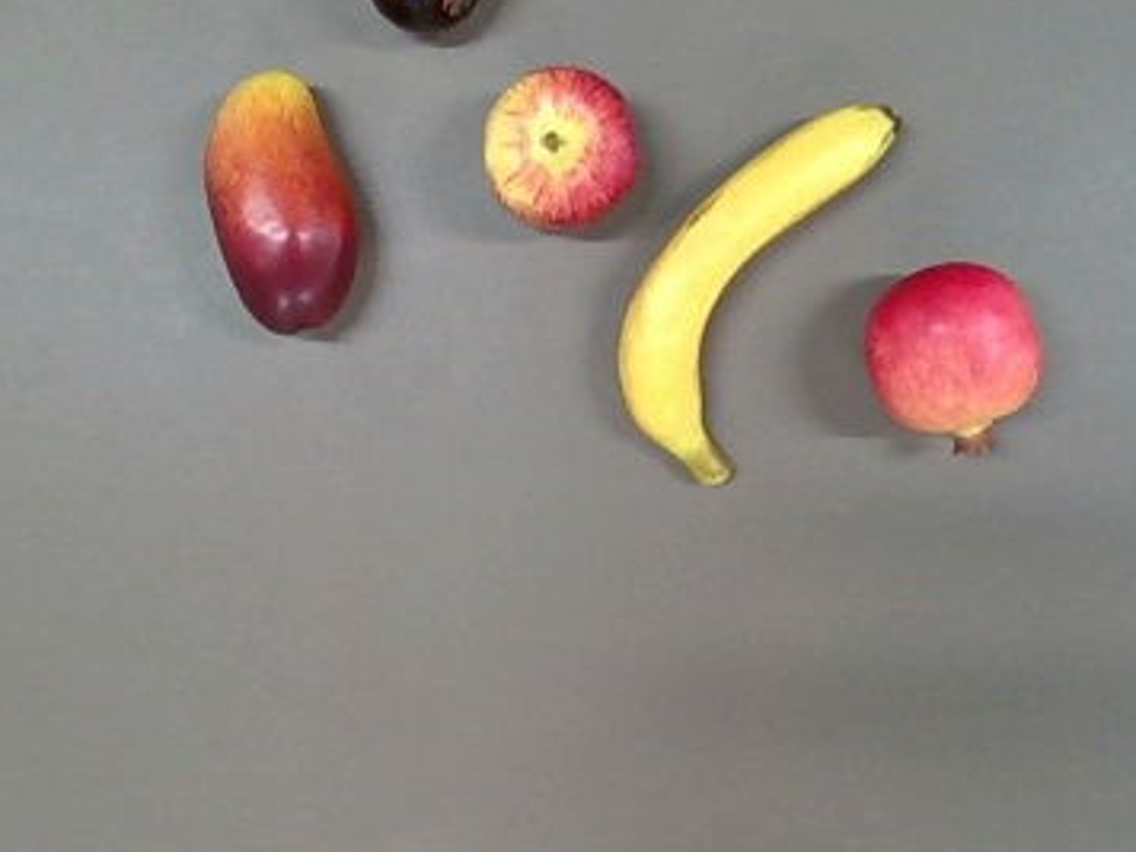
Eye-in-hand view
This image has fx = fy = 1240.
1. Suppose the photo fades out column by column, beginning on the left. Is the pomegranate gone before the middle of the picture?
no
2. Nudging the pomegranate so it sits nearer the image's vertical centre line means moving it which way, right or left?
left
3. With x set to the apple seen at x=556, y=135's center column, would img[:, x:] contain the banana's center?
yes
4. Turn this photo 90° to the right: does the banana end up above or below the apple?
below
